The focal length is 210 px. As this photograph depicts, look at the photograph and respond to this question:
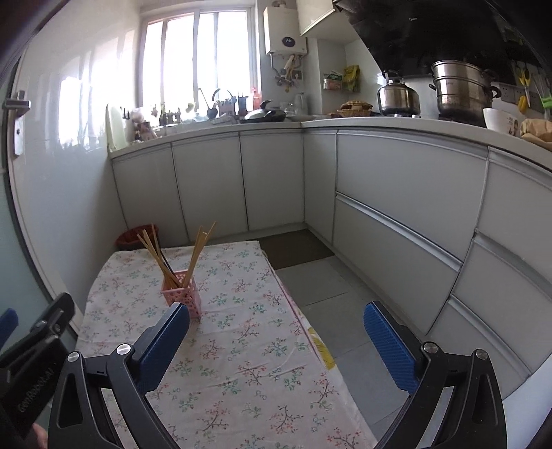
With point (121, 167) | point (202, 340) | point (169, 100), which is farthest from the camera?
point (169, 100)

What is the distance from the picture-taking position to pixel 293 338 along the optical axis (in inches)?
16.07

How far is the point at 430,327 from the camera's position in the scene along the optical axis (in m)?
0.557

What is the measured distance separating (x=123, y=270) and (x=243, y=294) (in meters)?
0.464

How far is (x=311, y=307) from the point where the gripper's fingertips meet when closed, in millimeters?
822

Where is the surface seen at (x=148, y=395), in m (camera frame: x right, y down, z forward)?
(-0.246, 0.292, 0.271)

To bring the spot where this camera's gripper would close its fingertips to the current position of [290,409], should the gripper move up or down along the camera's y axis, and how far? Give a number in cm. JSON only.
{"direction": "down", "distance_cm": 23.8}

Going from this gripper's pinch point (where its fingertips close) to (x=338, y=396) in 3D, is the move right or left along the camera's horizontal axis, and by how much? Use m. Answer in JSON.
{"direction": "right", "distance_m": 0.103}

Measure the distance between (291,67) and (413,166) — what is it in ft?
4.929

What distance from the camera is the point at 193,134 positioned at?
1.007 meters

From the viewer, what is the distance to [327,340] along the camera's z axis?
2.410 feet

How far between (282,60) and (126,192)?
1573 mm

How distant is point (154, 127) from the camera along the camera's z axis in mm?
1301

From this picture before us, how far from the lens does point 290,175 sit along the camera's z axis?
1308 millimetres

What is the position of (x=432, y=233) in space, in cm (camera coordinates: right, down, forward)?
(47.5, -2.9, 52.5)

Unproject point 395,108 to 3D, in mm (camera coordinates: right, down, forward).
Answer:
(552, -629, 732)

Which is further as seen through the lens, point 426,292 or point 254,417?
point 426,292

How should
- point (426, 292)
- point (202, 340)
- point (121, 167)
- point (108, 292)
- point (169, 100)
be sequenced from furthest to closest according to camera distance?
point (169, 100)
point (121, 167)
point (426, 292)
point (108, 292)
point (202, 340)

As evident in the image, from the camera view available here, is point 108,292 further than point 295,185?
No

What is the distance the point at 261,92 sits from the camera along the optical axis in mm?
1443

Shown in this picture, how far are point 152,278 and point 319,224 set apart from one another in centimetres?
98.6

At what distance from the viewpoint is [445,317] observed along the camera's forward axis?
48.9 centimetres

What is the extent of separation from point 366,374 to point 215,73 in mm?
2180

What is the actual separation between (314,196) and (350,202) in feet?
1.206

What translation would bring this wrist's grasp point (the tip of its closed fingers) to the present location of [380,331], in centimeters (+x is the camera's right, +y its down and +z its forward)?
(5.0, 0.7, -3.9)

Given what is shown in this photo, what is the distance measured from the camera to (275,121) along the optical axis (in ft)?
3.874

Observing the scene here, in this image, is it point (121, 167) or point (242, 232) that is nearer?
point (121, 167)
